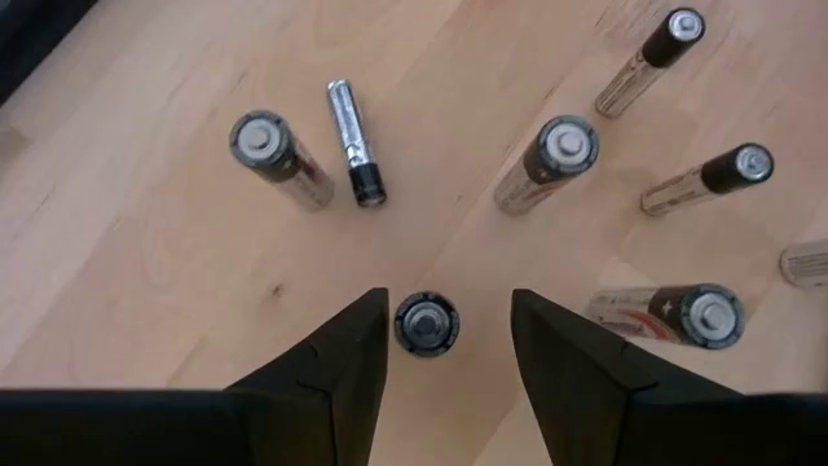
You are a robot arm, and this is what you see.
(1) If y grows downward from the top of the photo, does the dark battery near (740,168) have a smaller y than the silver battery near (804,260)? Format: JSON
Solution: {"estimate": "yes"}
(2) Taking the top-left corner as the origin, which would have the minimum y pixel coordinate, the silver battery near (804,260) or the dark battery near (740,168)? Format: JSON
Solution: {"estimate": "the dark battery"}
(3) From the camera's view, is it false that the silver battery near (804,260) is to the left of the gripper? Format: JSON
Solution: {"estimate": "yes"}
